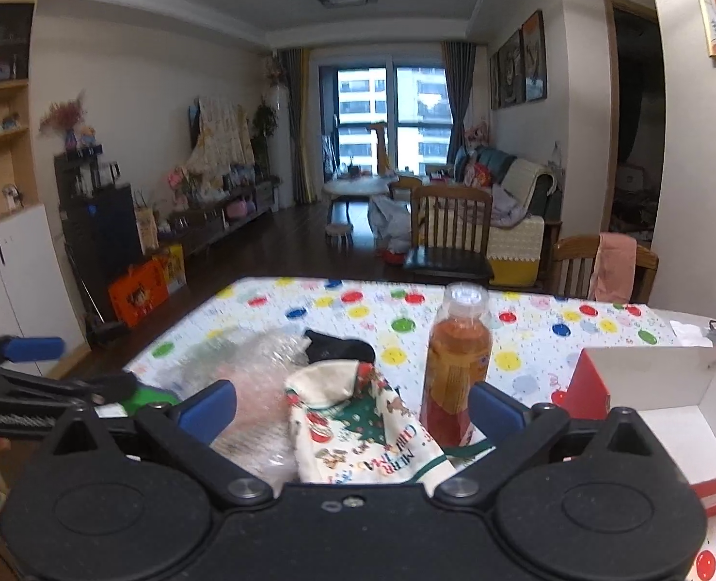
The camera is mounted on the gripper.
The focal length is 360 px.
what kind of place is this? it's a home living and dining area with a window at the far end.
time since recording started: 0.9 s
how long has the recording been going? 0.9 s
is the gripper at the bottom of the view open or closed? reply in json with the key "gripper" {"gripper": "open"}
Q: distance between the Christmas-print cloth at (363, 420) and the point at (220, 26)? 418 cm.
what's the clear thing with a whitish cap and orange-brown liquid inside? a plastic drink bottle
